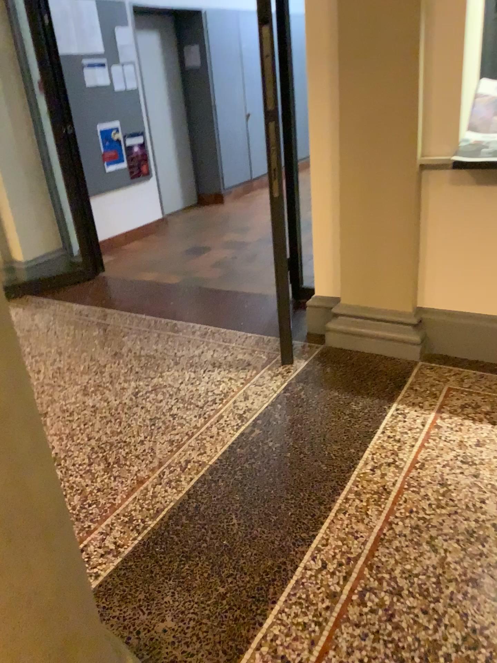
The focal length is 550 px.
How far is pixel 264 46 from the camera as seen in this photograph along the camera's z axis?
2.29 meters

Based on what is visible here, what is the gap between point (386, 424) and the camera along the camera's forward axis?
2.35 m

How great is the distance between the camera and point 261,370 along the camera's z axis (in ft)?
9.53

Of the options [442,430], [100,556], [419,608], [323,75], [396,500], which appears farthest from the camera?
[323,75]

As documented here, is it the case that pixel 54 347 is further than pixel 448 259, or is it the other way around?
pixel 54 347

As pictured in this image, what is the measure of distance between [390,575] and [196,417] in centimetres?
116

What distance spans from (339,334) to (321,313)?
0.54 feet

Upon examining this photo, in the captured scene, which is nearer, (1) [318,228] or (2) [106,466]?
(2) [106,466]

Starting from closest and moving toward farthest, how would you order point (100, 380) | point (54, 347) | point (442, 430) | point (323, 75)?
point (442, 430)
point (323, 75)
point (100, 380)
point (54, 347)

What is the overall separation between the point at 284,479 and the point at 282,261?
1.37m

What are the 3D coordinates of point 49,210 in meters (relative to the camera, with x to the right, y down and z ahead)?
(-1.68, -0.97, 4.67)

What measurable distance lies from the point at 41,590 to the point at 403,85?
2.38m

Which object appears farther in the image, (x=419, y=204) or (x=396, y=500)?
(x=419, y=204)

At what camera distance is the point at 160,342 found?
3371 millimetres

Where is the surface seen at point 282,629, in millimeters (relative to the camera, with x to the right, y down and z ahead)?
(96, 844, 1521)

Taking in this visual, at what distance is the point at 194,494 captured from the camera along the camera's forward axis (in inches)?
81.1

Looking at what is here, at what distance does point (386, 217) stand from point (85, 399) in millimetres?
1766

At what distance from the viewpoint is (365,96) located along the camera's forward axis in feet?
8.30

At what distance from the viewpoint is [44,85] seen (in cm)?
405

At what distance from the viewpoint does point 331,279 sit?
9.96 feet

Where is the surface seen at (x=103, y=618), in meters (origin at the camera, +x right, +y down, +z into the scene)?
(-0.41, 0.84, 1.56)

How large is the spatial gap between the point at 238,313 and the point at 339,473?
5.74ft

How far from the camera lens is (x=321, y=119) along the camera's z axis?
2.67m
